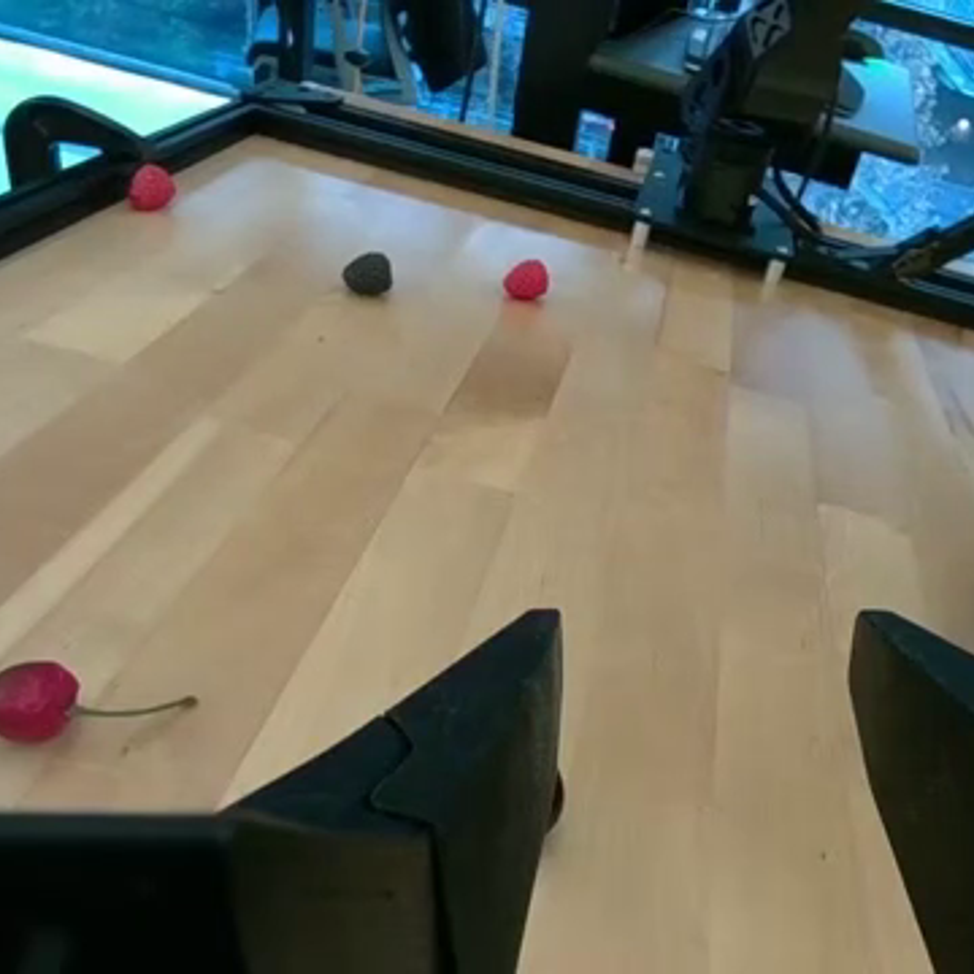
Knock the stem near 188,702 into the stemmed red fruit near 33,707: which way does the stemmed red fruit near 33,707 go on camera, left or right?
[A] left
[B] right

[A] left

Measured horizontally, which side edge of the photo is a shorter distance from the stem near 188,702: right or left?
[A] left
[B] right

[A] left

